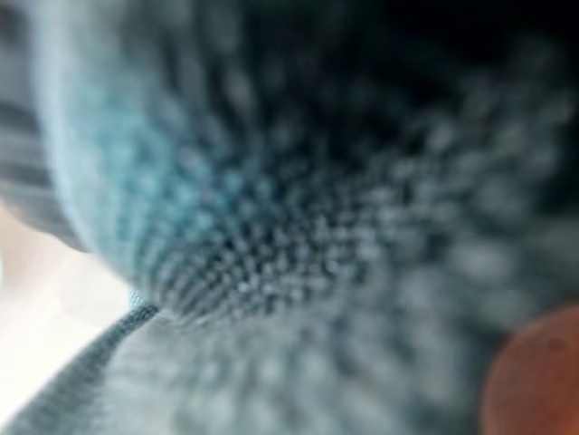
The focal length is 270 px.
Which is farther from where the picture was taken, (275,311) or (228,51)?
(275,311)

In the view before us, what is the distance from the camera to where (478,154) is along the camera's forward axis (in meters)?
0.057

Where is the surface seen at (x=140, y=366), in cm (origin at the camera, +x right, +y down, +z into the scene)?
(-3.4, 3.3, 6.6)

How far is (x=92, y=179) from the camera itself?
6.5 cm

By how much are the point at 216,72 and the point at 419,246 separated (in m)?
0.055

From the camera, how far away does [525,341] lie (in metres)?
0.067

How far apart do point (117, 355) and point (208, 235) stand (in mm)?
43

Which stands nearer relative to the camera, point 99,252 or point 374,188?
point 374,188

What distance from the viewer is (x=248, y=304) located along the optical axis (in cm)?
6.9

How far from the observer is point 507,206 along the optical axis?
5.7 centimetres

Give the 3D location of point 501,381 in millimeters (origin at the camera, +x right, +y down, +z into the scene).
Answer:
(54, 37, 66)

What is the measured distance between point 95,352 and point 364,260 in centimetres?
8.8

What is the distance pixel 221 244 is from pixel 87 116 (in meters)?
0.037

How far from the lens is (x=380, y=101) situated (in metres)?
0.053

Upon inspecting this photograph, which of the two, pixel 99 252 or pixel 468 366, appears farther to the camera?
pixel 99 252

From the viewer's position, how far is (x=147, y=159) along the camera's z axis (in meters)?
0.058

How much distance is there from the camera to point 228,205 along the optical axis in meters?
0.061

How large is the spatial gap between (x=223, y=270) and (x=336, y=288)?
2.7 centimetres

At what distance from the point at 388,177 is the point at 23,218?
11.1 cm

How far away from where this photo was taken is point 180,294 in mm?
73

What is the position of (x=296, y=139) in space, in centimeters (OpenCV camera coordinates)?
(0.3, -1.8, 5.6)
